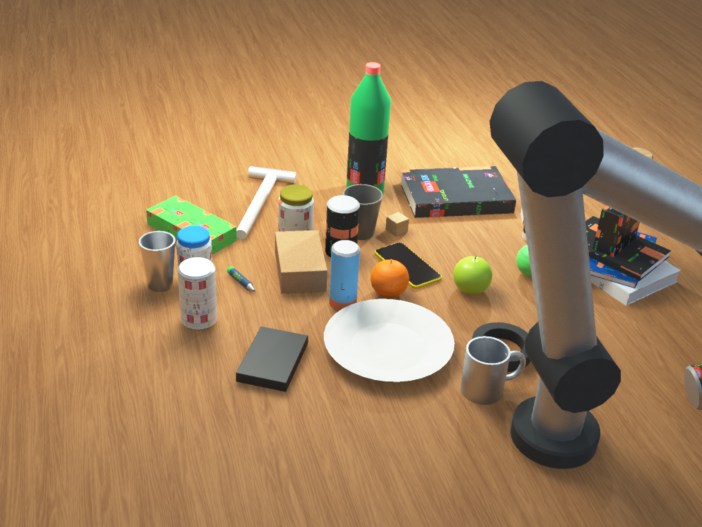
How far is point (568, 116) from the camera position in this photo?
1123 millimetres

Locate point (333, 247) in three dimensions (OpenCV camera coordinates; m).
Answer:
(-0.032, -0.030, 1.721)

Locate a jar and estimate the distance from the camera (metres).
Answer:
(295, 208), 1.931 metres

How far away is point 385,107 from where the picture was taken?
79.05 inches

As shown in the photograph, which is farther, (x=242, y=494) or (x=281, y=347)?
(x=281, y=347)

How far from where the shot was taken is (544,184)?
1159 millimetres

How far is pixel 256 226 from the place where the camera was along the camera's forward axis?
2.02m

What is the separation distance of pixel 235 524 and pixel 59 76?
5.517 feet

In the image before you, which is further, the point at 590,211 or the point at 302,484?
the point at 590,211

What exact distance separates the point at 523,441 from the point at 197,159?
1141mm

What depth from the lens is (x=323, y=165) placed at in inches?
88.87

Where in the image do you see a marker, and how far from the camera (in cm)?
(240, 278), 182.9 cm

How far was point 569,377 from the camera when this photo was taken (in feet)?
4.49

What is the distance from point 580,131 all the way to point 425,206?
945 mm

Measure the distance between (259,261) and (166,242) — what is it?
20.3cm

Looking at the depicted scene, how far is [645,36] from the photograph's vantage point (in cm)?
310.4

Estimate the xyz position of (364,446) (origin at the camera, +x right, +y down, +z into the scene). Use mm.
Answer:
(22, 292, 1492)

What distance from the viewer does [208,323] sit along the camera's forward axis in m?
1.71

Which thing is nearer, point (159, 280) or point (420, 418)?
point (420, 418)
